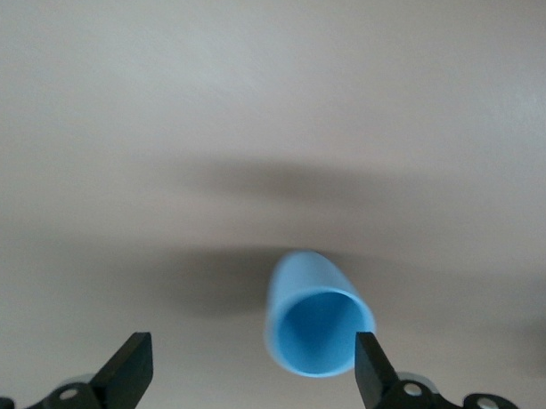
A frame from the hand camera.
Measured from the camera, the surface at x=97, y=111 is 0.310 m away.
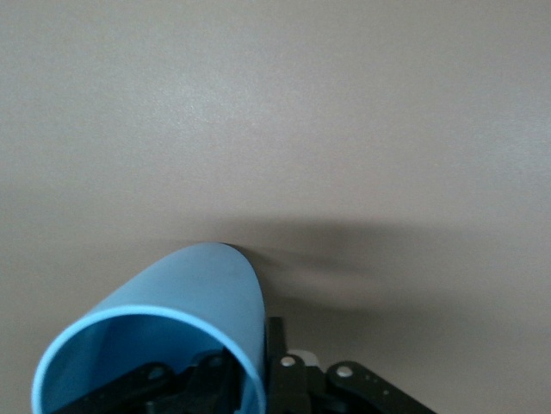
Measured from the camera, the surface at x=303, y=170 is 0.210 m away.
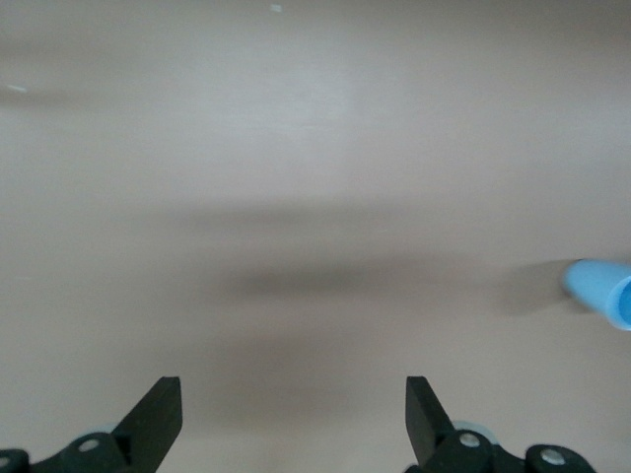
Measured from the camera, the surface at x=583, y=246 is 0.582 m away.
